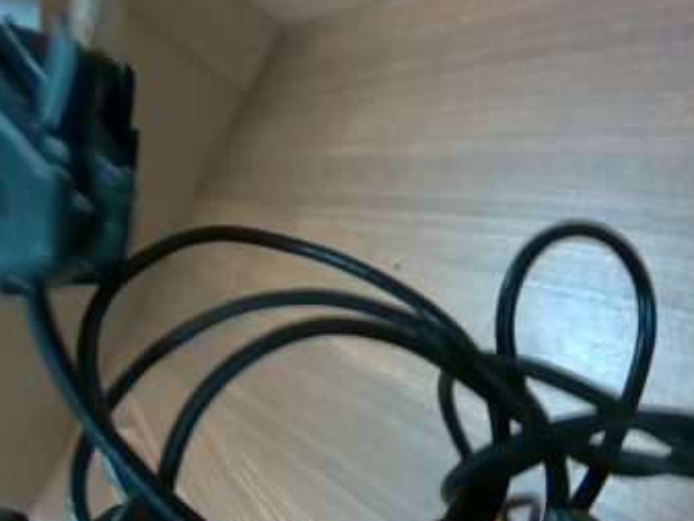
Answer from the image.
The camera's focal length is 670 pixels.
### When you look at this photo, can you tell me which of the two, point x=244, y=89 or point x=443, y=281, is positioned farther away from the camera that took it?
point x=244, y=89

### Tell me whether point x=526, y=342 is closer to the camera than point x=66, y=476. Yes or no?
yes

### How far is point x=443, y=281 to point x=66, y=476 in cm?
approx. 64.6 cm

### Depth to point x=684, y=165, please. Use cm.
approx. 39.4 cm

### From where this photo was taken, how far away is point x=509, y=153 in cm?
approx. 51.3 cm

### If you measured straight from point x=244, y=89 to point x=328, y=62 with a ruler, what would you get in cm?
approx. 20.3 cm

